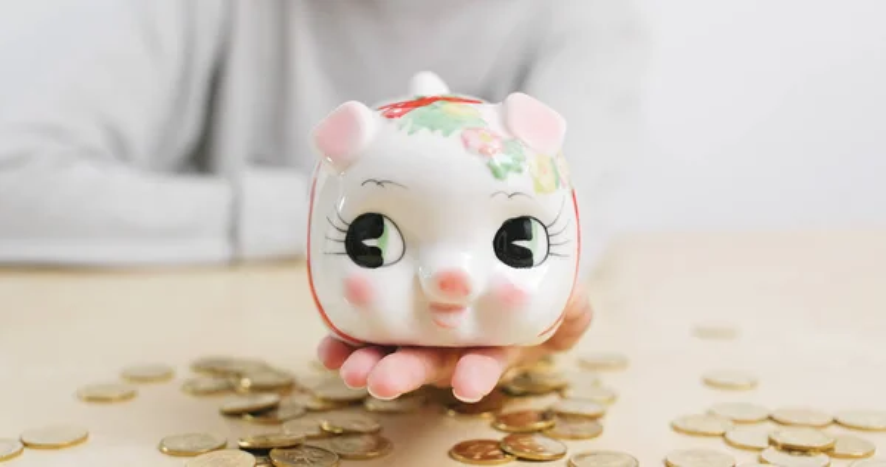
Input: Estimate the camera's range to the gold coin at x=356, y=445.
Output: 0.447 metres
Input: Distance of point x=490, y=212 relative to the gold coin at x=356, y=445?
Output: 0.081 metres
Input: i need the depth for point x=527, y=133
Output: 0.425 metres
